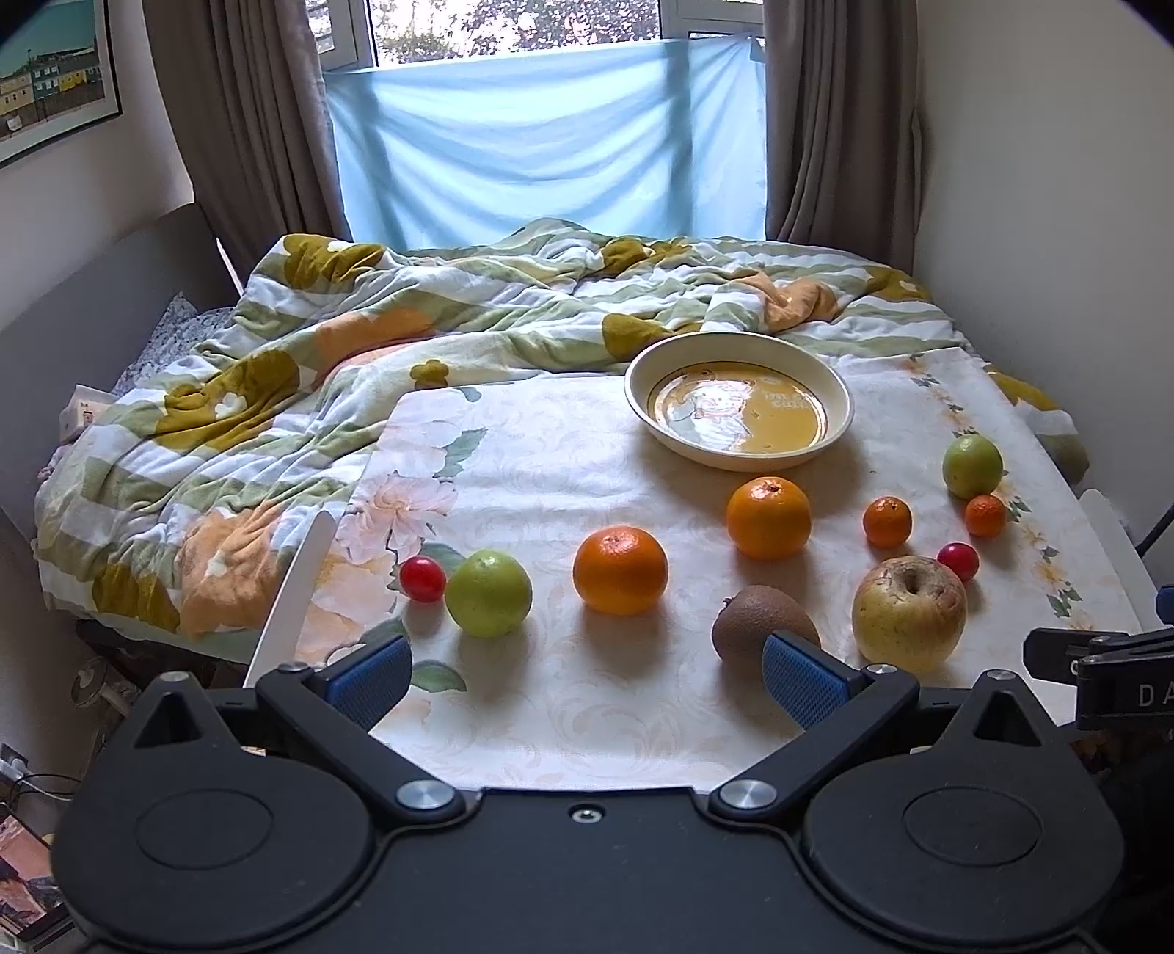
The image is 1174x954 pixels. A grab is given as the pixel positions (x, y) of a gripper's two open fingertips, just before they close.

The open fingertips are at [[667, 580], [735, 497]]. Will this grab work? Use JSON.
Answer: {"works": false, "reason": "slips"}

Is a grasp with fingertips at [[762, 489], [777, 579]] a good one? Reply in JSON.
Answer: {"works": true}

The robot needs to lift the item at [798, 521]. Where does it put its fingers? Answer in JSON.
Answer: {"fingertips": [[710, 518], [821, 545]]}

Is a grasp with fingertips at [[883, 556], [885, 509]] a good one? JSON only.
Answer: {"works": true}

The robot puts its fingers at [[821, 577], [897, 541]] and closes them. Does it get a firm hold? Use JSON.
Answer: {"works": false, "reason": "finger_hits_object"}

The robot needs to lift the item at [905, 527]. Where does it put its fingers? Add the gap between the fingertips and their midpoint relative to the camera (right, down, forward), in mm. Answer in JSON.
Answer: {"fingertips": [[859, 508], [913, 551]], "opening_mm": 54, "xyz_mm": [216, 13, 354]}

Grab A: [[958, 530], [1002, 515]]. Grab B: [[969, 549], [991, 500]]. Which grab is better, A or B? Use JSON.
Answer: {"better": "A", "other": "blocked"}

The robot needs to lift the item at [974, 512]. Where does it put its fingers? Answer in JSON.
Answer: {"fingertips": [[949, 530], [1010, 517]]}

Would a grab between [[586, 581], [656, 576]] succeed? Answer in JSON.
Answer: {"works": false, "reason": "too_narrow"}

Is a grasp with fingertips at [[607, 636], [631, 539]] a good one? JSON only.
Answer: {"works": true}

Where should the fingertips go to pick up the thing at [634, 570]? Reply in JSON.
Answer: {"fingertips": [[561, 587], [684, 581]]}

